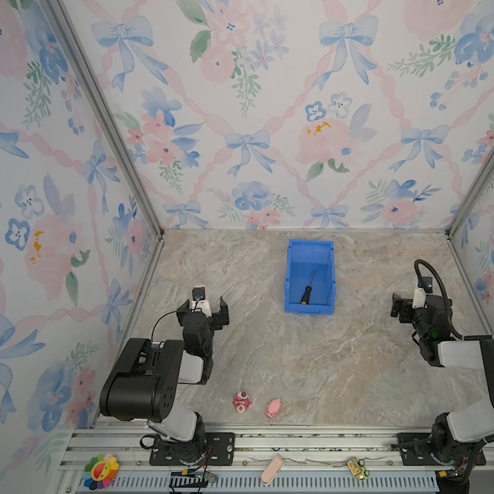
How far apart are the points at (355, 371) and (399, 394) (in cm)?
12.8
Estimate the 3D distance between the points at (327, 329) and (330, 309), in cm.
6.9
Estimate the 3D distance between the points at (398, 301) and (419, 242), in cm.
41.3
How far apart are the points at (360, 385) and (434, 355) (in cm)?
23.8
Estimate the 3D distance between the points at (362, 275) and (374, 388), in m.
0.390
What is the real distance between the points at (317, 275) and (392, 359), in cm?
36.4
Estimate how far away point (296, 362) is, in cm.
89.7
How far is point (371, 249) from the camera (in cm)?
117.0
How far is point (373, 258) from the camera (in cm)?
114.1
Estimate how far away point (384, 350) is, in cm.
91.9
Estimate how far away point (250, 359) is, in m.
0.901
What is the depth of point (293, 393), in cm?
84.3
